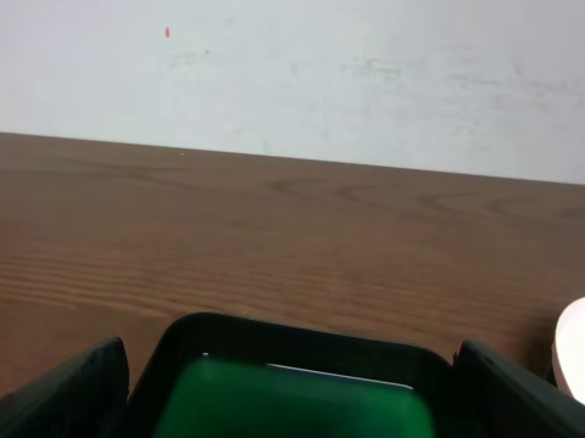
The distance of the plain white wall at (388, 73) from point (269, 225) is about 10.7 inches.
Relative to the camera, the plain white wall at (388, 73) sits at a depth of 21.2 inches.
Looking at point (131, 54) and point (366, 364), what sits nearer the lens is point (366, 364).
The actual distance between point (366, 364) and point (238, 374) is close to 3.5 inches.
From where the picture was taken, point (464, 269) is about 16.0 inches away.
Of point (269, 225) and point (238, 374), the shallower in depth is point (238, 374).
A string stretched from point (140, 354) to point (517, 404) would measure 10.7 inches.
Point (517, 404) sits 2.8 inches from the camera.
